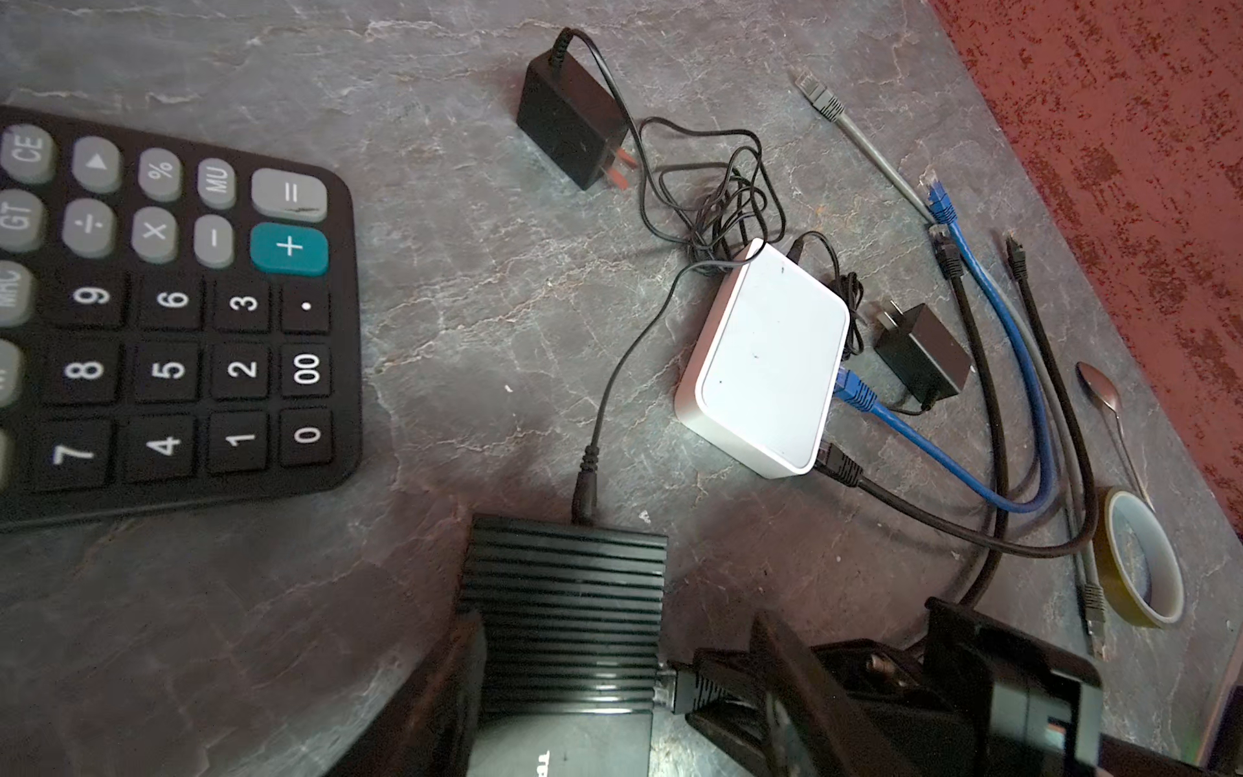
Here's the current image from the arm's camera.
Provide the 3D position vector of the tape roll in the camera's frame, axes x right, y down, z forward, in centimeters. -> 39.4, 8.9, 33.9
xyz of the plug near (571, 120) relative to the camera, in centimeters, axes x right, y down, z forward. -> -2.1, -11.8, 20.9
